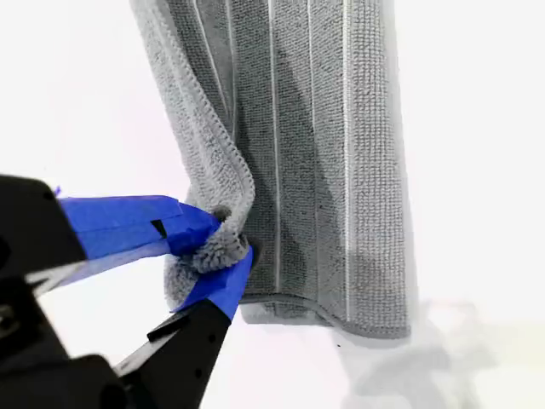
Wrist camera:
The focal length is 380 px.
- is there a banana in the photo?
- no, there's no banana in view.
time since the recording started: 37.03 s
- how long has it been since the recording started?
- it's been 37.03 s since the recording started.
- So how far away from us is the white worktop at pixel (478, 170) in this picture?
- roughly 0.129 metres
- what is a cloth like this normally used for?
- it's normally used for wiping, cleaning or drying things.
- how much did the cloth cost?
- i can't tell the cloth's price from a photo.
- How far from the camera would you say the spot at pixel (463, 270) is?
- roughly 0.139 metres
